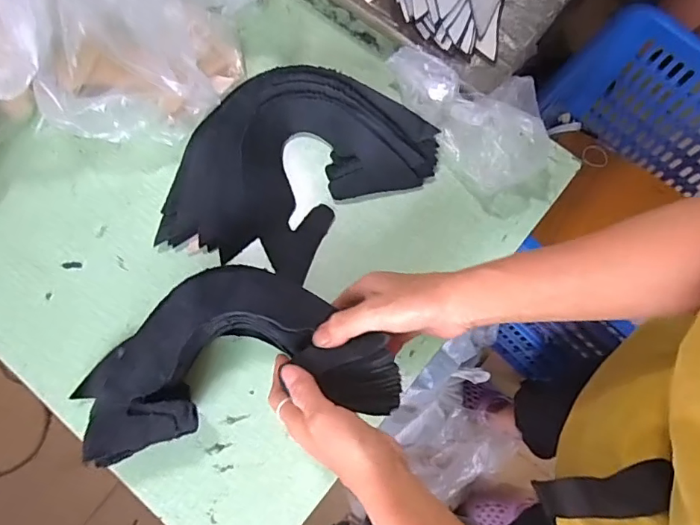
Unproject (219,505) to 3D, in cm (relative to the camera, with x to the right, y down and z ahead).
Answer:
(-11.7, 21.8, 44.3)

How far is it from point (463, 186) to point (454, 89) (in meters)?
0.10

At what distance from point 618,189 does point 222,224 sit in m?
0.79

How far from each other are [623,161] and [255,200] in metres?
0.79

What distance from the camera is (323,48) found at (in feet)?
1.80

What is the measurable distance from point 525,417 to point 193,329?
683 millimetres

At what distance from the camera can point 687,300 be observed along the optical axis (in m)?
0.32

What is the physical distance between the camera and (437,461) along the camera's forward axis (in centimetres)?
95.1

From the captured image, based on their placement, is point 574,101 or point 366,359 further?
point 574,101

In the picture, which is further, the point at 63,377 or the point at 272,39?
the point at 272,39

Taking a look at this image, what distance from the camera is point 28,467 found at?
47.27 inches

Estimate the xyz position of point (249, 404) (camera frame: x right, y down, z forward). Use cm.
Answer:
(-9.4, 13.4, 46.4)

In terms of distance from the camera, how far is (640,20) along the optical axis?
0.73 m

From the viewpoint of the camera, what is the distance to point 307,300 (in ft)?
1.35

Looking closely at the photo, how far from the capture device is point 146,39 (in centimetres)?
45.1

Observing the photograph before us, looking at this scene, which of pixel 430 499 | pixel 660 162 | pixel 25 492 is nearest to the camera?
pixel 430 499

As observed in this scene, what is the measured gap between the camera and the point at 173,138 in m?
0.50

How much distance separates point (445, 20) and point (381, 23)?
2.73 inches

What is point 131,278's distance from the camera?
493 millimetres

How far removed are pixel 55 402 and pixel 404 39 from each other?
48.8cm

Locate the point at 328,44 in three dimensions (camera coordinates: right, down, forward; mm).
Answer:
(-24, -242, 547)

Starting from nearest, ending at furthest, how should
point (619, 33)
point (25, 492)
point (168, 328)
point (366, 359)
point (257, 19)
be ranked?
1. point (366, 359)
2. point (168, 328)
3. point (257, 19)
4. point (619, 33)
5. point (25, 492)

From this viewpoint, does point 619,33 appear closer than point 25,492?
Yes
